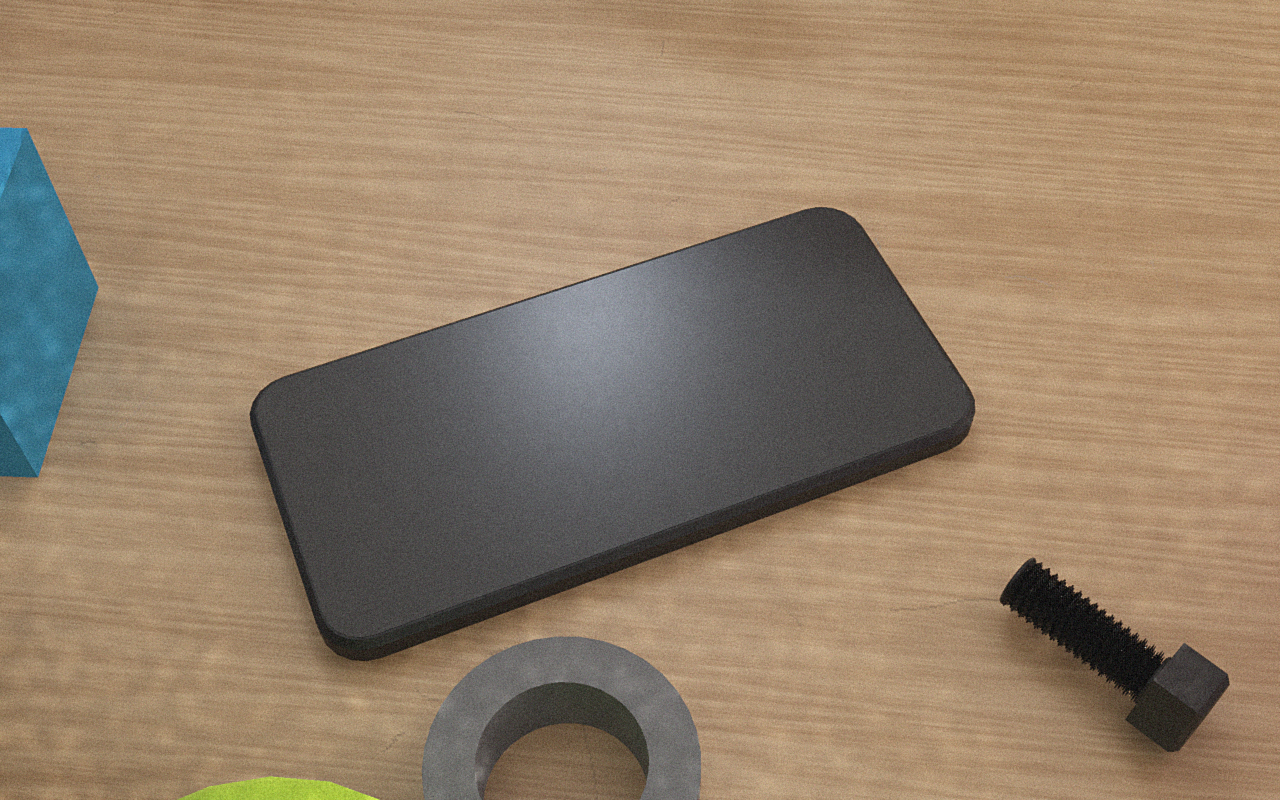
Question: How distant is the phone located at (599, 427) from the bolt located at (1121, 656) in mm?
Answer: 118 mm.

Question: Which is farther away in this picture, the bolt located at (1121, 656) or the point at (1139, 92)?
Answer: The point at (1139, 92).

Question: Find the depth of the point at (290, 766). I need it in mm.
Answer: 307 mm.

Question: How far into the scene is the point at (353, 597), counting from the camera in mm?
Answer: 319 mm.

Question: Find the depth of the phone located at (599, 427). I need it in mm.
Answer: 343 mm.

Question: Camera-wise, the point at (275, 93) or the point at (561, 558), which is closer?
Answer: The point at (561, 558).

Question: Can you tell me whether the point at (364, 778) or the point at (322, 335) is closer to the camera?
Answer: The point at (364, 778).

